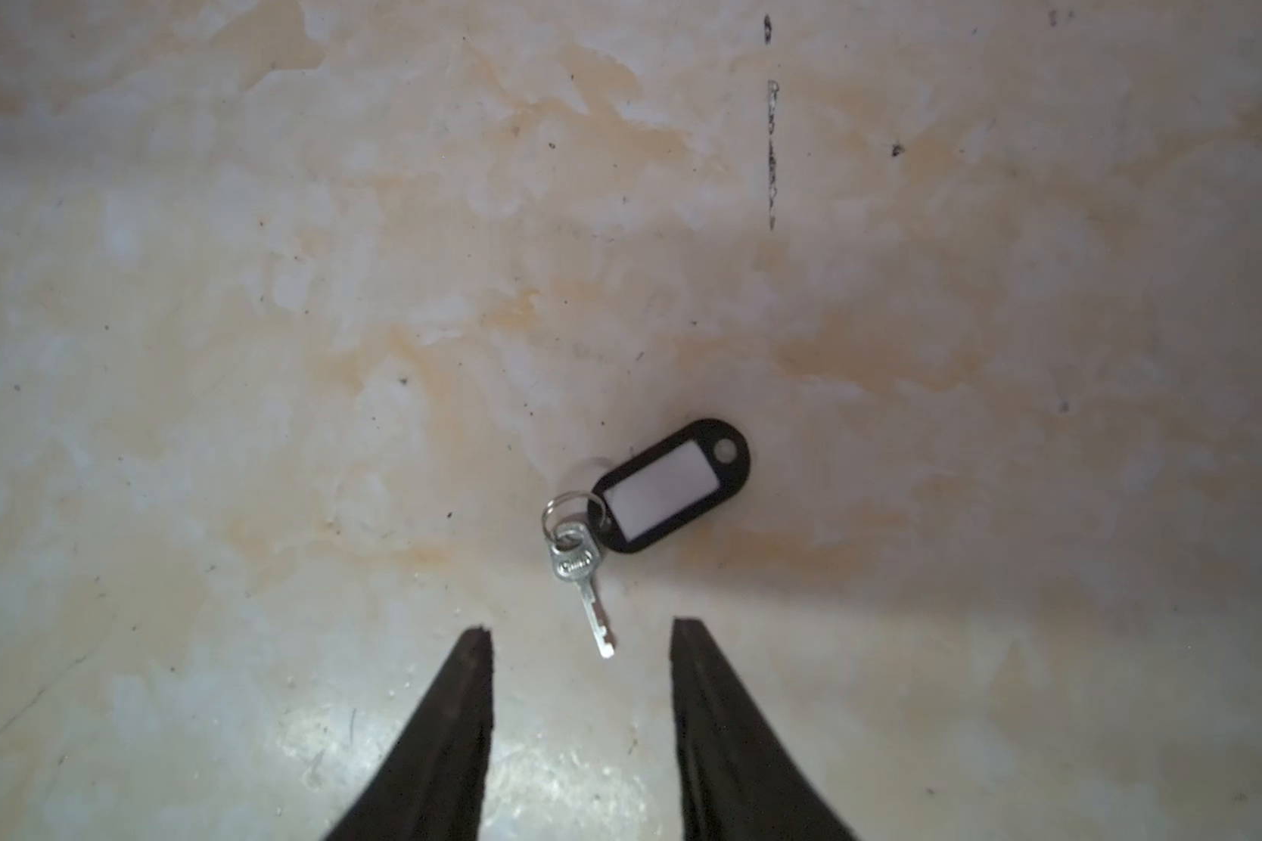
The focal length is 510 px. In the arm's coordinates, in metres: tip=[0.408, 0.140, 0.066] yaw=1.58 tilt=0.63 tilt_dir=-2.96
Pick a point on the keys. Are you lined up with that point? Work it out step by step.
Keys: pixel (631, 514)
Spot straight below the gripper: (596, 598)
Error right in the picture: about 0.010 m
Error up in the picture: about 0.022 m
Picture right, in the arm's axes = (cos(yaw), sin(yaw)) = (cos(1.58), sin(1.58)) = (-0.009, 1.000)
Picture up, in the arm's axes = (-sin(yaw), cos(yaw)) = (-1.000, -0.009)
Move = error right * picture right + error up * picture up = 0.010 * (-0.009, 1.000) + 0.022 * (-1.000, -0.009) = (-0.022, 0.010) m
New position = tip + move = (0.408, 0.140) + (-0.022, 0.010) = (0.386, 0.150) m
Distance to move = sqrt((-0.022)^2 + 0.010^2) = 0.024 m
Lined up (within 0.02 m)? 0.024 >= 0.02, so no
